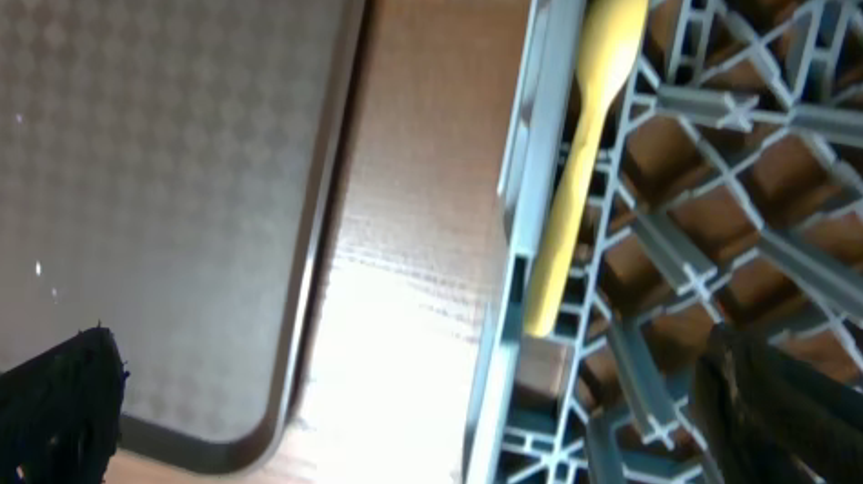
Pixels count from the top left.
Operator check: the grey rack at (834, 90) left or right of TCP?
right
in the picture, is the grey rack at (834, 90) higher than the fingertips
yes
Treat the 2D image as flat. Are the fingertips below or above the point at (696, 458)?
above
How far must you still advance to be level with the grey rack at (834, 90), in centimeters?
15.8 cm
